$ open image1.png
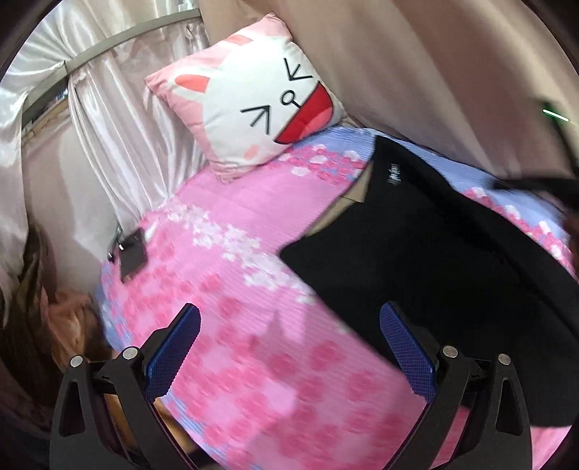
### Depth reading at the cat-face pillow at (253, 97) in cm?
38.4

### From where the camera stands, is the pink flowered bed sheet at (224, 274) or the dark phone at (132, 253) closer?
pink flowered bed sheet

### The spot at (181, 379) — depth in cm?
22.7

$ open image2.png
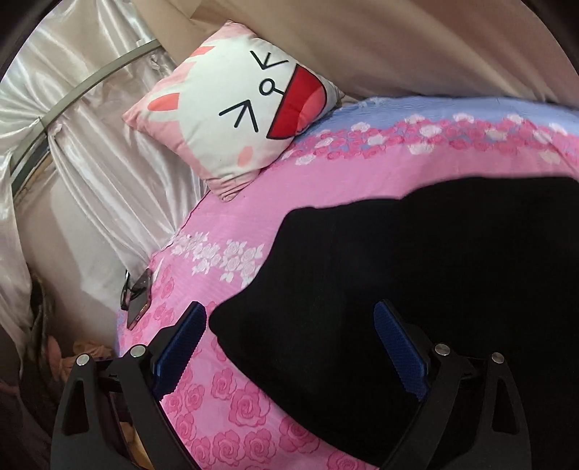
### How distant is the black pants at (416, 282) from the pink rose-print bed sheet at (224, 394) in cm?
17.6

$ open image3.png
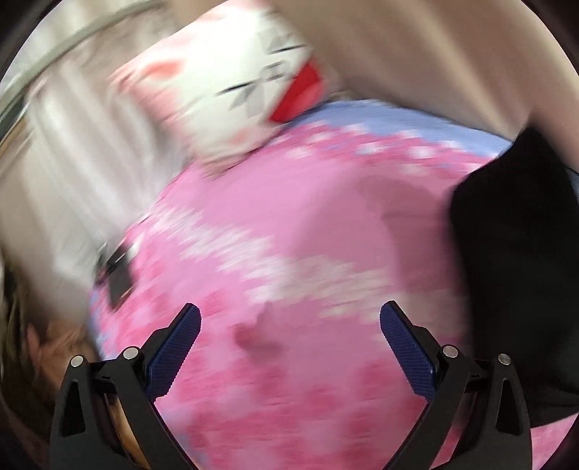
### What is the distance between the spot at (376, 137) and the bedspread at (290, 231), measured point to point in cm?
25.0

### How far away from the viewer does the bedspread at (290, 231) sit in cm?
28.0

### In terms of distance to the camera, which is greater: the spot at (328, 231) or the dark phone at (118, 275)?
dark phone at (118, 275)

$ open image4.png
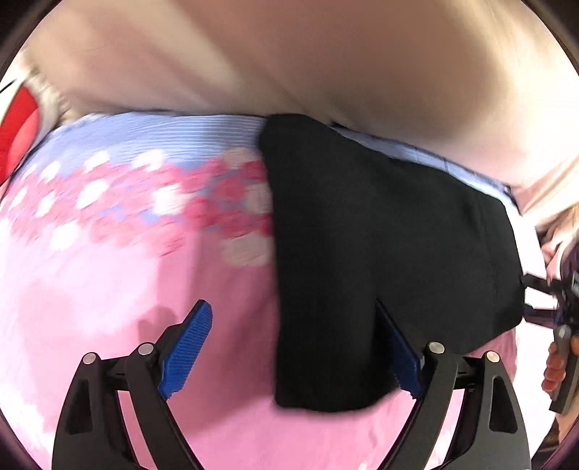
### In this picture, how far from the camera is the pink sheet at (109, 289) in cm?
12.6

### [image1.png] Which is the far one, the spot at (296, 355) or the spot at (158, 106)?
spot at (158, 106)

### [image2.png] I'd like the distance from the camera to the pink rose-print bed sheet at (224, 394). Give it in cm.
15.2

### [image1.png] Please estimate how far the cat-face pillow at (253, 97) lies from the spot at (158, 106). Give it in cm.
24.7

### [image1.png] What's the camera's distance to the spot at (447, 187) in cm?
32.4

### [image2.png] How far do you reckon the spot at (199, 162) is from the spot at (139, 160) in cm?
17.3

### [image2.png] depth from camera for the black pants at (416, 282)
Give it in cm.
13.4

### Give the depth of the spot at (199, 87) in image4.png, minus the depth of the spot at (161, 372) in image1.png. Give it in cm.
13.5

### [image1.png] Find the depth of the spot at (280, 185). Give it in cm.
43.8

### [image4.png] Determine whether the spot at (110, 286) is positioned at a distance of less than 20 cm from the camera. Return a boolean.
true

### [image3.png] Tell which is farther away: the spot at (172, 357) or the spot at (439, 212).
spot at (439, 212)

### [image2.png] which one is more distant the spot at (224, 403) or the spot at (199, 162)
spot at (199, 162)

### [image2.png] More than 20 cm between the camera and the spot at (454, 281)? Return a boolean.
false

